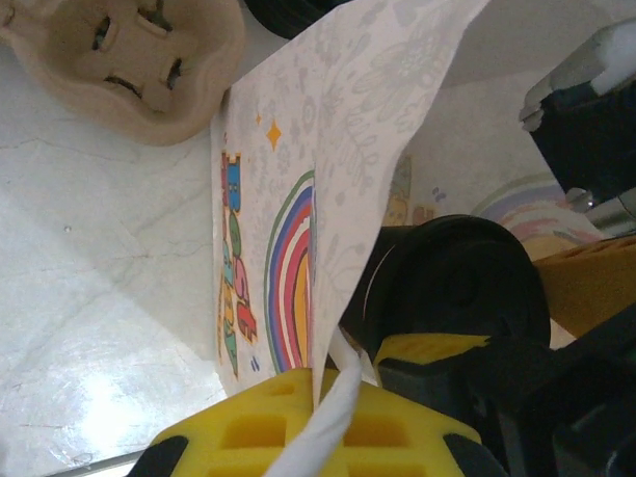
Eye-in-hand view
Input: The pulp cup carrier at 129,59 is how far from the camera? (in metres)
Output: Around 0.251 m.
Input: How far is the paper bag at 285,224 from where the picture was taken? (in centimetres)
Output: Around 13.7 cm.
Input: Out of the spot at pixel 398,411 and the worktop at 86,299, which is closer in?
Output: The spot at pixel 398,411.
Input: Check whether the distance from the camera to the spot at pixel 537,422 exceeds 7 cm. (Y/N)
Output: Y.
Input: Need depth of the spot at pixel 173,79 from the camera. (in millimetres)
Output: Around 264 mm.
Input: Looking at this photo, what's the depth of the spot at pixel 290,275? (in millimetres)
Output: Around 133 mm.
